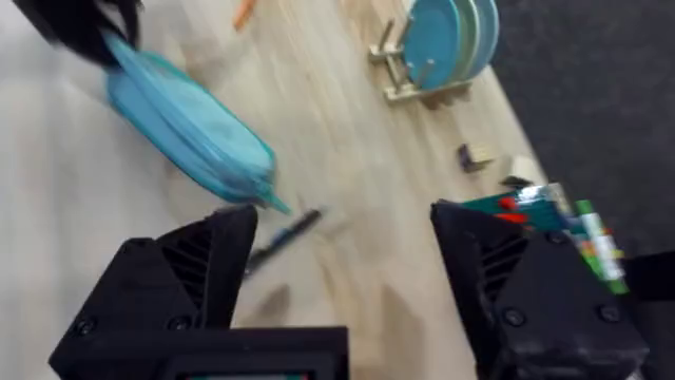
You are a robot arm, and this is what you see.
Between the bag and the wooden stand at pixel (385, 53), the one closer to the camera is the bag.
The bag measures 8.1 centimeters across.
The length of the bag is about 22.6 centimeters.
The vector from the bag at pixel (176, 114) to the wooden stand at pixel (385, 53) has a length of 28.3 centimeters.
